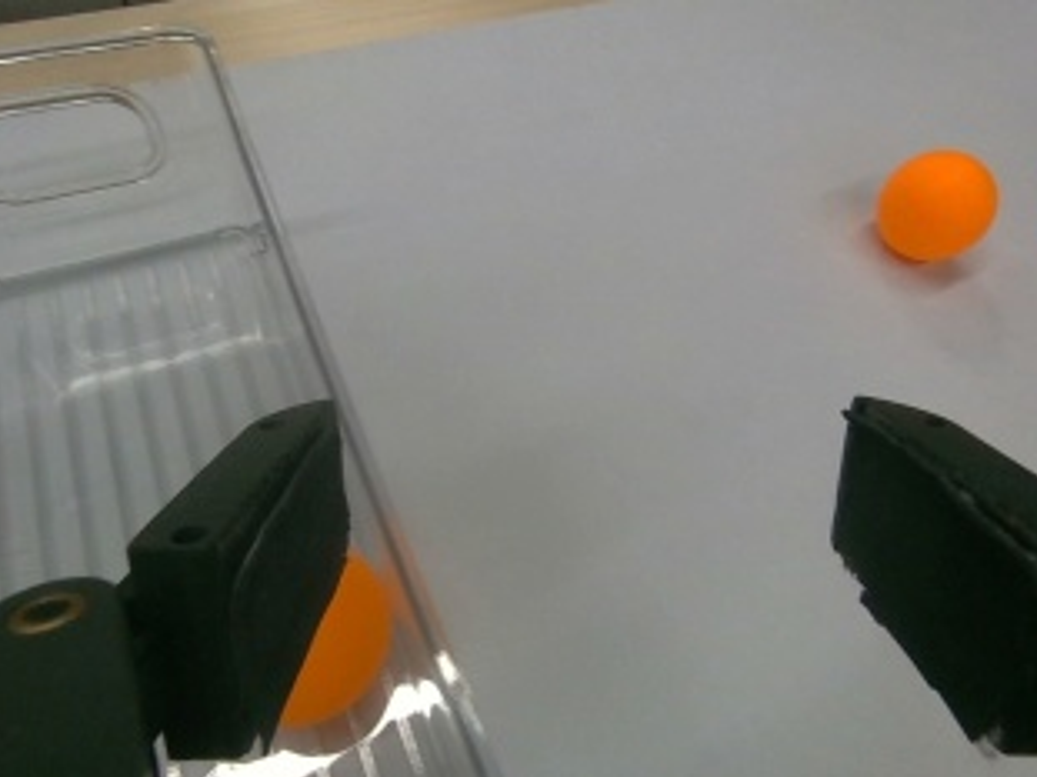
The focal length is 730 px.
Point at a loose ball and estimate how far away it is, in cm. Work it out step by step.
Position in the image: (938, 205)
Endpoints: (936, 151), (936, 258)
Size in pixels = 258 - 151 = 107 px
Physical size: about 3.8 cm
Depth = focal length * physical size / size in pixels = 730 * 3.8 / 107 = 25.9 cm
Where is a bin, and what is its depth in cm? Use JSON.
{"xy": [115, 368], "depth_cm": 22.4}
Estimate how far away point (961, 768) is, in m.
0.181
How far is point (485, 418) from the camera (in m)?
0.226
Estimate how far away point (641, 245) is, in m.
0.275
